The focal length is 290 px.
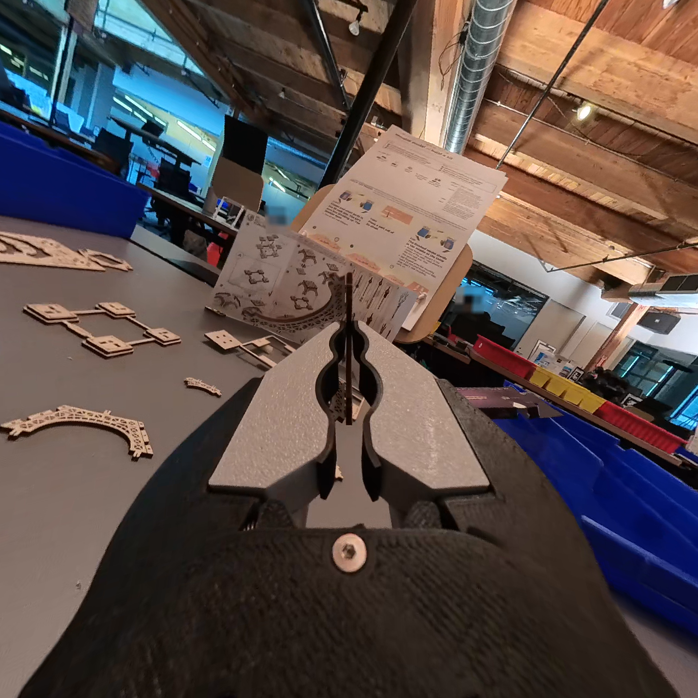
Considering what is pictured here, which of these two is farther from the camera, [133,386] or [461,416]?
[133,386]

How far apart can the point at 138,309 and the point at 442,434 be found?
385 millimetres

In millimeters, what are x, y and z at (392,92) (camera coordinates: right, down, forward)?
(661, -3894, 4453)

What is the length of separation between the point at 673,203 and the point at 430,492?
5.41 meters

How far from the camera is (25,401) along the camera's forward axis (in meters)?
0.17

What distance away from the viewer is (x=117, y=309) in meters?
0.31

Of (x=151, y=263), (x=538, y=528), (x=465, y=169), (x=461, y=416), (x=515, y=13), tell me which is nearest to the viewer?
(x=538, y=528)

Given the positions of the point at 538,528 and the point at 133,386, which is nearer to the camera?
the point at 538,528

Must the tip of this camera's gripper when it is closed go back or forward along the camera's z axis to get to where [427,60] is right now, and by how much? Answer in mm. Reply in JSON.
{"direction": "forward", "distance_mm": 2567}

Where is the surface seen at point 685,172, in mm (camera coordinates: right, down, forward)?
(3781, -1979, 3291)

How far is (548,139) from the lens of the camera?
11.793 ft

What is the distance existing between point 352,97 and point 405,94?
2.24 metres

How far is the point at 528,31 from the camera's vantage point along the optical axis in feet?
8.15

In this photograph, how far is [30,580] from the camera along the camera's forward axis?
108mm

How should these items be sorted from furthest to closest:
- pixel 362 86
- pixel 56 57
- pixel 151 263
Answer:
pixel 56 57 > pixel 362 86 > pixel 151 263

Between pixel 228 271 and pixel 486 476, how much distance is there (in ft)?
1.38

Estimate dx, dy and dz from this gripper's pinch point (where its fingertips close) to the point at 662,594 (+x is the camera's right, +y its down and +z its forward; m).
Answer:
(0.269, 0.225, 0.098)

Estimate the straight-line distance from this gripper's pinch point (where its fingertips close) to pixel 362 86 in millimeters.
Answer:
981

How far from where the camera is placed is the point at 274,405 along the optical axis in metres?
0.08

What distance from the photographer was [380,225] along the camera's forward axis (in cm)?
56.3

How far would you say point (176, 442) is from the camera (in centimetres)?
19.4

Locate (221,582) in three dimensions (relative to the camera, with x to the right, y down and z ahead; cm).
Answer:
(-2.0, 3.7, 4.6)

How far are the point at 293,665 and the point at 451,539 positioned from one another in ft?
0.10

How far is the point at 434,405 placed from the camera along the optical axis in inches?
3.33

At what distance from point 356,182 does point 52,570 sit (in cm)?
66.2

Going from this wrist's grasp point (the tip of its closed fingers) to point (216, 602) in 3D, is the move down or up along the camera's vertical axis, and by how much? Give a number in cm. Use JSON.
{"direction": "down", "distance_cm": 5.3}

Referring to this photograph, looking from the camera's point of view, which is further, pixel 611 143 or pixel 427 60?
pixel 611 143
